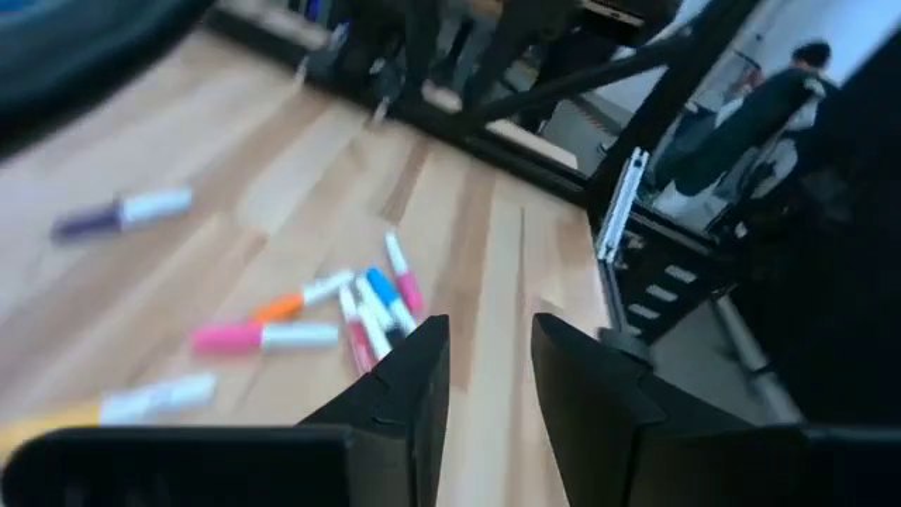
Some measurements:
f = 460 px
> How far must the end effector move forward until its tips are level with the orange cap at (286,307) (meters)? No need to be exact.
0.17 meters
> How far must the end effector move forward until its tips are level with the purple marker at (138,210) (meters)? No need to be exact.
0.20 meters
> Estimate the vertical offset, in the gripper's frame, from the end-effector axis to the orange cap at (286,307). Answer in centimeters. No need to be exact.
8 centimeters down
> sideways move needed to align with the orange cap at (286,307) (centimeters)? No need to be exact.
12 centimeters to the left
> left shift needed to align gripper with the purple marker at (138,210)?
Yep
